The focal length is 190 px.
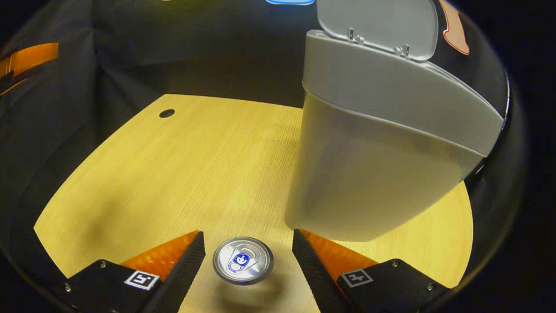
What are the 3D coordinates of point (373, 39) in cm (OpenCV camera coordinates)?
(14.7, -18.4, 18.4)

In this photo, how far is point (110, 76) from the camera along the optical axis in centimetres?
46.0

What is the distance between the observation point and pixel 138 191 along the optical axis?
283mm

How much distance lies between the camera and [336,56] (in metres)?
0.081

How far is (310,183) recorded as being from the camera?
0.175 meters

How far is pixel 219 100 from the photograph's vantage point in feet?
1.805

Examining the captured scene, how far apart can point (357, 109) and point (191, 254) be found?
0.487 ft

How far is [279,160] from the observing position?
37.3 cm

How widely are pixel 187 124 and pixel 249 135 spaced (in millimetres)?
181

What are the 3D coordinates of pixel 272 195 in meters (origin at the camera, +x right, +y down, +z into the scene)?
(-0.008, 0.076, 0.313)

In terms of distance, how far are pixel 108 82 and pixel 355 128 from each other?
902 mm

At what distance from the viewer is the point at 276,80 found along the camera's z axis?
47.3 cm

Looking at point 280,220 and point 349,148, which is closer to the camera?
point 349,148

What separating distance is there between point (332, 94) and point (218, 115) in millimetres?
444

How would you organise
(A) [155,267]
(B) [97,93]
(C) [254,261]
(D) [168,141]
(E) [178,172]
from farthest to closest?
(B) [97,93] > (D) [168,141] > (E) [178,172] > (C) [254,261] > (A) [155,267]

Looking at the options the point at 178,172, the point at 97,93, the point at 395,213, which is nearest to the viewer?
the point at 395,213

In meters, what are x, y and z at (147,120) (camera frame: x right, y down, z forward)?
(-0.408, -0.134, 0.468)

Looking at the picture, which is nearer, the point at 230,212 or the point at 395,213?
the point at 395,213

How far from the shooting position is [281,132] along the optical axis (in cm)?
44.1

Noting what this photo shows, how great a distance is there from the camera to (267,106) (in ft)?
1.725

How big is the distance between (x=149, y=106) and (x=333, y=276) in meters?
0.726

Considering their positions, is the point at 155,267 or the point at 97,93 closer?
the point at 155,267

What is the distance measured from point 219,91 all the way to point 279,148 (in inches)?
12.66
